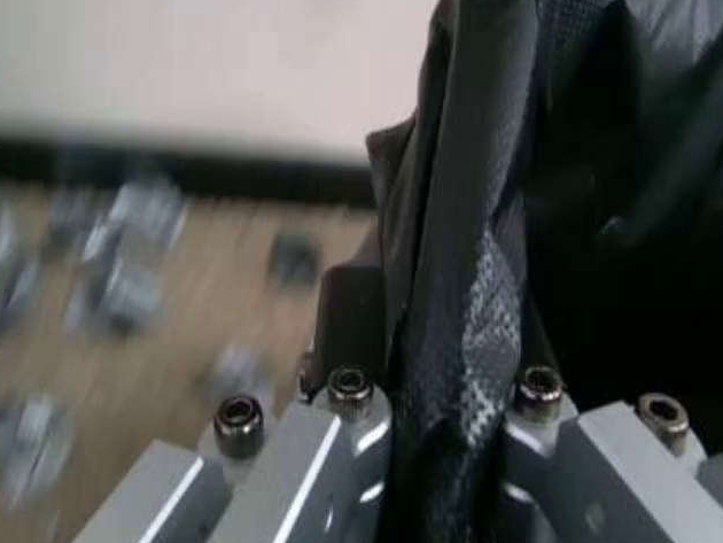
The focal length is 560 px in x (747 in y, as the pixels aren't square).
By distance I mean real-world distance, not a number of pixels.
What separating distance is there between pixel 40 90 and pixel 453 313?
1.424ft

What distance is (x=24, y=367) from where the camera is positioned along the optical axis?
0.40m

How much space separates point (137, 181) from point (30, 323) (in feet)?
0.42

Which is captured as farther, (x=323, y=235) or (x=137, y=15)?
(x=323, y=235)

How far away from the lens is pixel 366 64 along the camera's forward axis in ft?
1.57

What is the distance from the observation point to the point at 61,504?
1.195 ft

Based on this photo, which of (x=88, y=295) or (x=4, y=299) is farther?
(x=88, y=295)

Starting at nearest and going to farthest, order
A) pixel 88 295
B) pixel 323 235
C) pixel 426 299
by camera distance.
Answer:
pixel 426 299 → pixel 88 295 → pixel 323 235

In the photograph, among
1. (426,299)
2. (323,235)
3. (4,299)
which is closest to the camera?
(426,299)

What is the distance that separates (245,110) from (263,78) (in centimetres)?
2.9

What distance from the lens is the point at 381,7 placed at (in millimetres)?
448

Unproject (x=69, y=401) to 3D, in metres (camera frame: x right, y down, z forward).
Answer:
(-0.206, 0.069, 0.398)

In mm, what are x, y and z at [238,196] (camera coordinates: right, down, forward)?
(-116, -53, 529)

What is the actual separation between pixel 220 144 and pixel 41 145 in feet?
0.47

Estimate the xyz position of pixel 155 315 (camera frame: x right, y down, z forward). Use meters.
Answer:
(-0.166, 0.026, 0.454)

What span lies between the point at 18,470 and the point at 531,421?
0.38 m

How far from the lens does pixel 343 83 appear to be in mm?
485

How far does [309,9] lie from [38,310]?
0.27 meters

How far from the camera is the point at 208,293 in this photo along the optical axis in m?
0.48

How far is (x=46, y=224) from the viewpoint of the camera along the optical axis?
463 mm

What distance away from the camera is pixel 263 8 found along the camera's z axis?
0.43 metres

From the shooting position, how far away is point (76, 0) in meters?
0.39

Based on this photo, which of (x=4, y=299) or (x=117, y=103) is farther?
(x=117, y=103)
